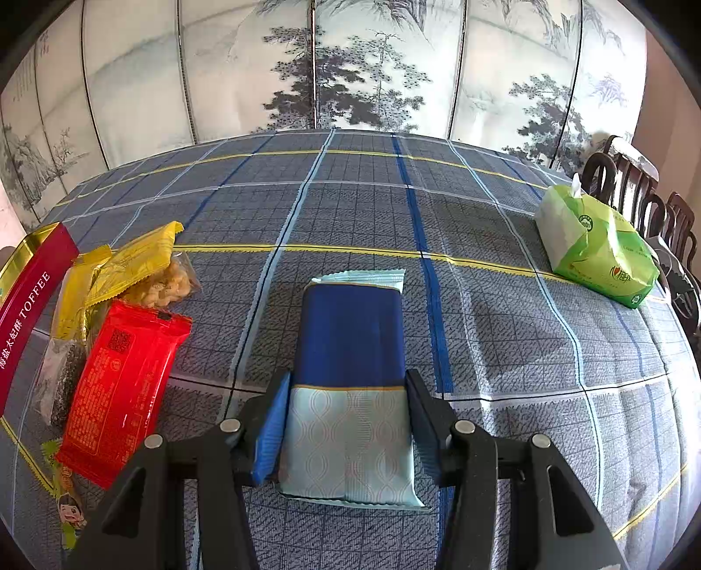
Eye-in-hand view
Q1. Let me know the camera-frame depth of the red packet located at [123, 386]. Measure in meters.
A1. 0.098 meters

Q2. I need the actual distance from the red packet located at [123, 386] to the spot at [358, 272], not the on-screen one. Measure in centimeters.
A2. 14.4 centimeters

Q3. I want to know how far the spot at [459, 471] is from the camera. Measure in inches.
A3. 2.4 inches

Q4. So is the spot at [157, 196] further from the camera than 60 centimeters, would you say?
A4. no

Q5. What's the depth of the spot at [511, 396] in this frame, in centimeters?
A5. 11.6 centimeters

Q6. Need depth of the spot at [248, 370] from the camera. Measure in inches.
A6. 5.1 inches

